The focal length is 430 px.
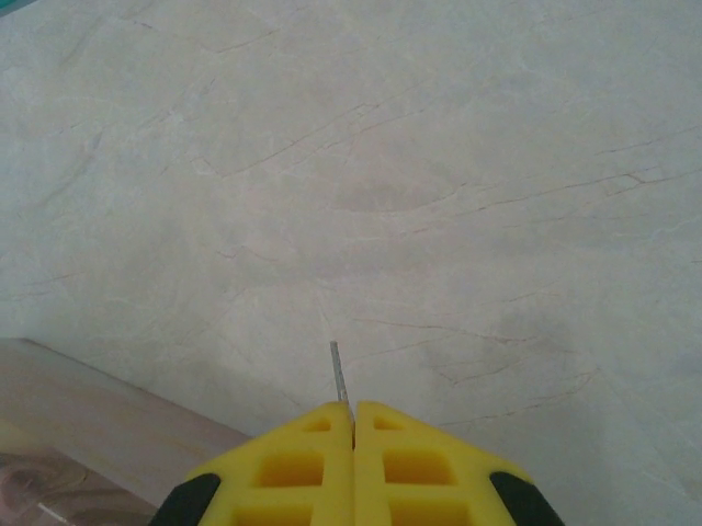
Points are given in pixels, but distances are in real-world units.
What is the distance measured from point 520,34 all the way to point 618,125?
0.169ft

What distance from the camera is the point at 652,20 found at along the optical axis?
0.15 m

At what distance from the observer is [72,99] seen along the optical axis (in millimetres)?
257

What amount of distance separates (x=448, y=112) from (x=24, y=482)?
0.773 ft

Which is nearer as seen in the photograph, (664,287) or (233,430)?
(664,287)

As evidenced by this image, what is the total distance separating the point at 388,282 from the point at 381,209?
29mm

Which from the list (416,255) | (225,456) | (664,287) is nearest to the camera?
(225,456)

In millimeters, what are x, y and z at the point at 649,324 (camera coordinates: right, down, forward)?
(94, 19, 132)

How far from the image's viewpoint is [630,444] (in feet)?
0.42

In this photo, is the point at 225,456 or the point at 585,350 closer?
the point at 225,456

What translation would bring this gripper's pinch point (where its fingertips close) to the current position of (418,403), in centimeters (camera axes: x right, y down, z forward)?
(2.4, 1.5, 6.0)

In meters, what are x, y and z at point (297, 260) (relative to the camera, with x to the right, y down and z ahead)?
(-0.020, -0.002, 0.181)

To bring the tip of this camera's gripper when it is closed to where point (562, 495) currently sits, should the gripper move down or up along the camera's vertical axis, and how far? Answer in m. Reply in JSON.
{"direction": "down", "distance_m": 0.037}

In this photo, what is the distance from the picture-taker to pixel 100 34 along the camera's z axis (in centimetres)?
25.9

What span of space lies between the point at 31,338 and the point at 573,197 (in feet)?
0.89

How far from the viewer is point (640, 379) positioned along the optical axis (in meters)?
0.13

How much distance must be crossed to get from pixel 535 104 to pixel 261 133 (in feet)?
0.38

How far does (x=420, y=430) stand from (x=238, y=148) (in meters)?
0.17

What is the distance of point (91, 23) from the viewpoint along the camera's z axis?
264mm

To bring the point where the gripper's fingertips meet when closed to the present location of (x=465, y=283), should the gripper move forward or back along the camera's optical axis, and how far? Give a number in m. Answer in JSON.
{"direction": "forward", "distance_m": 0.062}

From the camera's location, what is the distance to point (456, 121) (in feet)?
0.55

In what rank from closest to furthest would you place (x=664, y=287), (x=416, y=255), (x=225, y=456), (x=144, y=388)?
(x=225, y=456), (x=664, y=287), (x=416, y=255), (x=144, y=388)

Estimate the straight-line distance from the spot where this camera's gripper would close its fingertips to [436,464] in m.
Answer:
0.03

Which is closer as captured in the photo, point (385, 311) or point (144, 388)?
point (385, 311)

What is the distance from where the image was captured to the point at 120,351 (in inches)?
8.21

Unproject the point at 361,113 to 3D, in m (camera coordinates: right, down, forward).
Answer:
(0.007, -0.064, 0.182)

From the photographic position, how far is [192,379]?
0.19 meters
